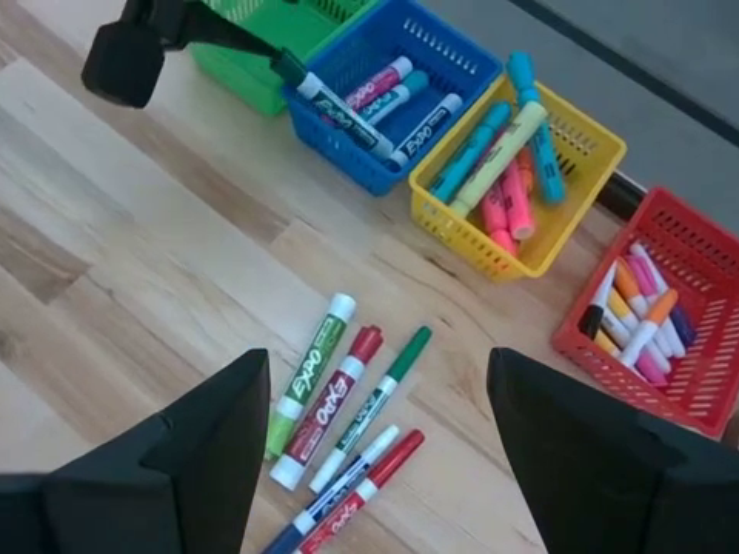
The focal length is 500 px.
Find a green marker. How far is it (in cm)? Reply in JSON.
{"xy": [401, 367], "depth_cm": 35.1}
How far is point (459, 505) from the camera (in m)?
0.33
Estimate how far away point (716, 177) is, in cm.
158.9
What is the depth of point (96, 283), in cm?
35.3
